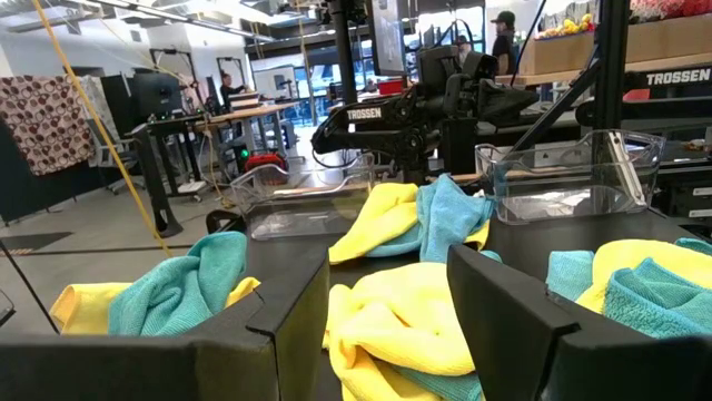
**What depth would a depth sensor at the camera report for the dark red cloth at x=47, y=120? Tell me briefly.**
The camera is 4.43 meters from the dark red cloth at x=47, y=120.

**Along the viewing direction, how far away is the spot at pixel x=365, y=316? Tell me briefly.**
Close to 0.29 meters.

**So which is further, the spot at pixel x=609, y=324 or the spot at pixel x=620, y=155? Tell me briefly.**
That's the spot at pixel x=620, y=155.

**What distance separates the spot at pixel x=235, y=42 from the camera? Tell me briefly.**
Roughly 5.32 meters.

